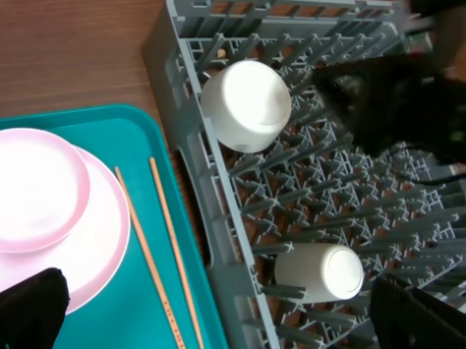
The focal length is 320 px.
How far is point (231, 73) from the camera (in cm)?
37.4
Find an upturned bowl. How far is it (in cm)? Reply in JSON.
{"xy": [17, 187], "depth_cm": 33.6}
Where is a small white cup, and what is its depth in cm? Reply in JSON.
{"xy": [320, 272], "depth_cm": 33.5}
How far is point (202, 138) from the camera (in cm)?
36.2
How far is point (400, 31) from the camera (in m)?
0.607
